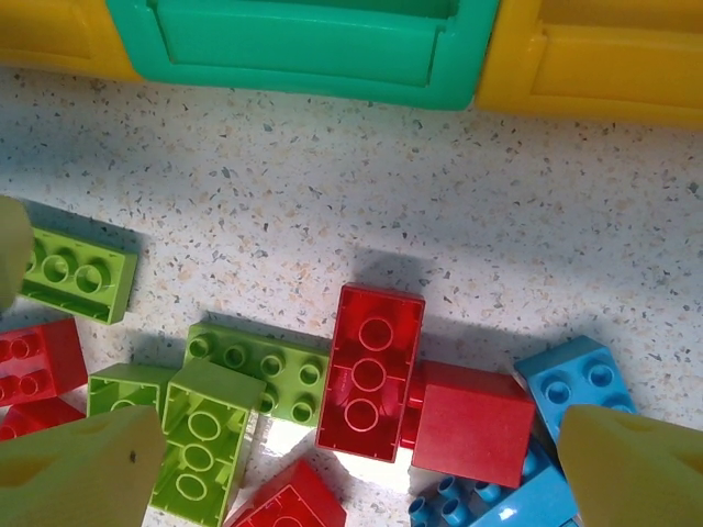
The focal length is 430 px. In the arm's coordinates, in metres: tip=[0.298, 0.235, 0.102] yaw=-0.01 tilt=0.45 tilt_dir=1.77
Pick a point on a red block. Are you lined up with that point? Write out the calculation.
Red block: pixel (377, 329)
Going straight down, the gripper lands at: (377, 356)
Gap right in the image ≈ 0.000 m
Gap up in the image ≈ 0.010 m
Image right, in the arm's axes = (cos(yaw), sin(yaw)) = (cos(-0.01), sin(-0.01)) = (1.000, -0.010)
Image up, in the arm's axes = (-sin(yaw), cos(yaw)) = (0.010, 1.000)
Move = gap right × image right + gap up × image up = 0.000 × (1.000, -0.010) + 0.010 × (0.010, 1.000) = (0.000, 0.010) m
Target = tip + move = (0.298, 0.235) + (0.000, 0.010) = (0.298, 0.245) m
Distance to move = √(0.000² + 0.010²) = 0.010 m
Lined up (within 0.02 m)? 0.010 < 0.02, so yes
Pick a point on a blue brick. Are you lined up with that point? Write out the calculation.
Blue brick: pixel (577, 372)
Going straight down, the gripper lands at: (377, 356)
Gap right in the image ≈ 0.073 m
Gap up in the image ≈ -0.005 m
Image right, in the arm's axes = (cos(yaw), sin(yaw)) = (cos(-0.01), sin(-0.01)) = (1.000, -0.010)
Image up, in the arm's axes = (-sin(yaw), cos(yaw)) = (0.010, 1.000)
Move = gap right × image right + gap up × image up = 0.073 × (1.000, -0.010) + (-0.005) × (0.010, 1.000) = (0.073, -0.006) m
Target = tip + move = (0.298, 0.235) + (0.073, -0.006) = (0.371, 0.229) m
Distance to move = √(0.073² + (-0.006)²) = 0.073 m
Lined up (within 0.02 m)? 0.073 ≥ 0.02, so no
